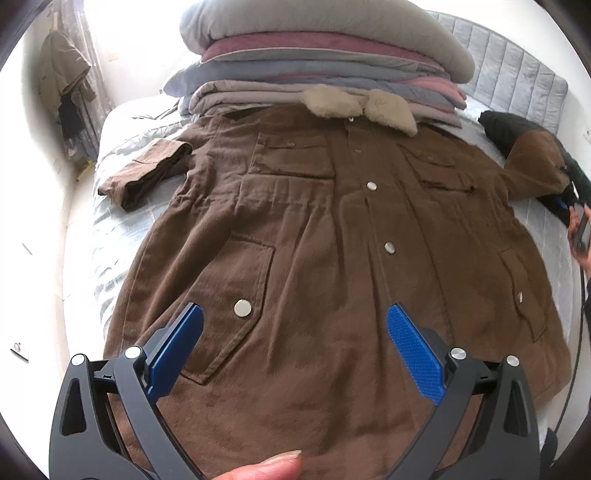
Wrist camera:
The surface at 250,377 is it farther from camera than the beige fur collar at 355,105? Return a boolean.
=> False
How far into the scene is the large brown coat at 314,236, counting from the camera (centimeters)? No need to be exact.
=> 24 centimeters
Give the depth of the surface at 311,335 relative to the camera. [centimeters] No need to be exact.
=> 17 centimeters
Tell me the distance between the camera and the surface at 140,185. [centimeters] No need to be exact.
=> 28 centimeters
what depth is the surface at 264,123 at
[centimeters] No need to be exact.
=> 42 centimeters
What is the depth value of the surface at 352,84 (centimeters)? No need to be exact.
=> 50 centimeters
